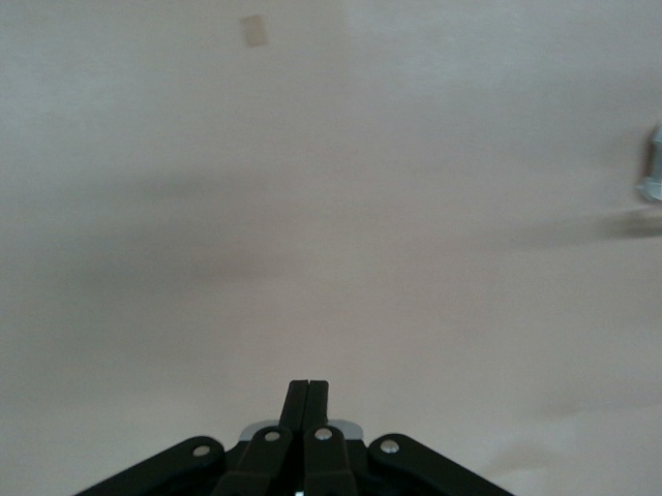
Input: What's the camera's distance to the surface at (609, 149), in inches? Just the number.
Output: 19.6
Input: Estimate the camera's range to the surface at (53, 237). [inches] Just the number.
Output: 19.6
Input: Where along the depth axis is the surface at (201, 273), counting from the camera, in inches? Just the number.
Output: 20.7
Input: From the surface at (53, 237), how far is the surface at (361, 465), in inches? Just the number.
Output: 21.1
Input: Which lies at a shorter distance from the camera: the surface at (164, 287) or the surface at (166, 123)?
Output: surface at (166, 123)
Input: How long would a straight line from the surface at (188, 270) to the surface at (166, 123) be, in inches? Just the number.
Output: 7.2
